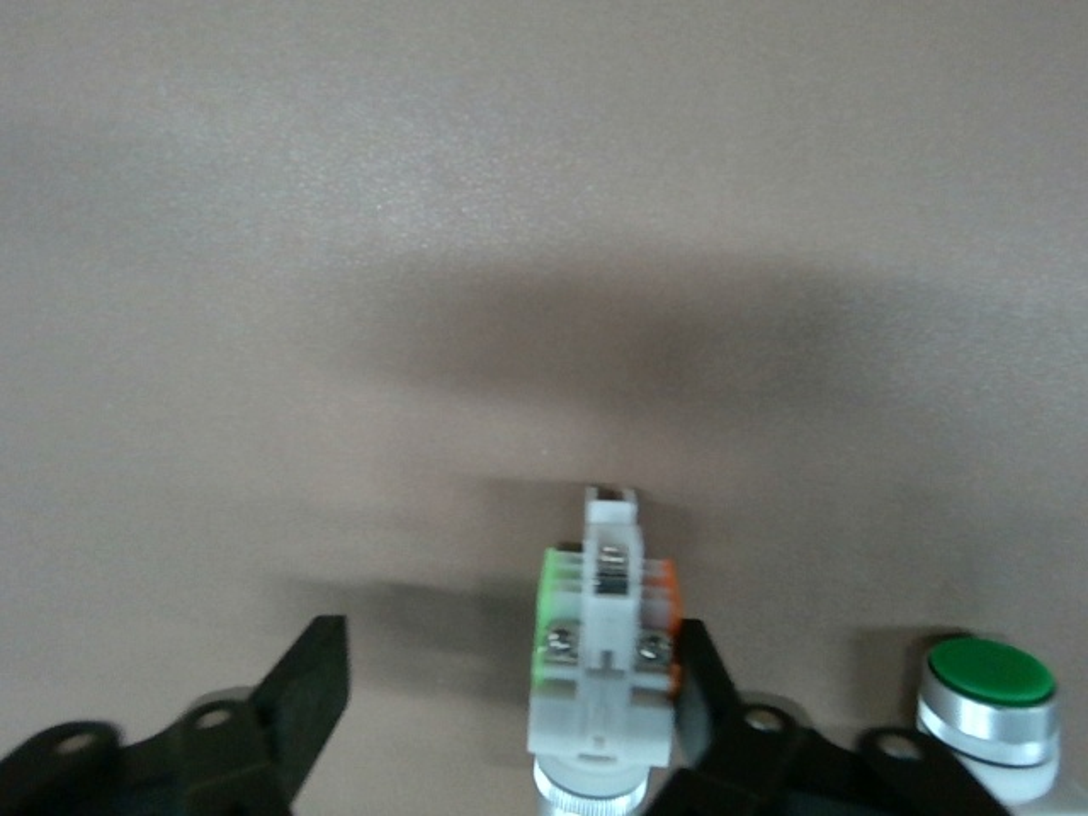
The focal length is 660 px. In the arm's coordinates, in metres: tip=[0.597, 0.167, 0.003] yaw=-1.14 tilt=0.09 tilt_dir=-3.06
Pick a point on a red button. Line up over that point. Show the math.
Red button: at (602, 657)
Where the gripper would land: (511, 644)
Offset right in the picture: about 0.022 m
Offset up in the picture: about 0.015 m
Picture right, in the arm's axes = (cos(yaw), sin(yaw)) = (cos(-1.14), sin(-1.14)) = (0.418, -0.909)
Picture up, in the arm's axes = (-sin(yaw), cos(yaw)) = (0.909, 0.418)
Move = offset right * picture right + offset up * picture up = 0.022 * (0.418, -0.909) + 0.015 * (0.909, 0.418) = (0.023, -0.014) m
Goal = tip + move = (0.597, 0.167) + (0.023, -0.014) = (0.620, 0.153) m
Distance to move = sqrt(0.023^2 + (-0.014)^2) = 0.027 m
Lined up already (within 0.02 m)? 0.027 >= 0.02, so no
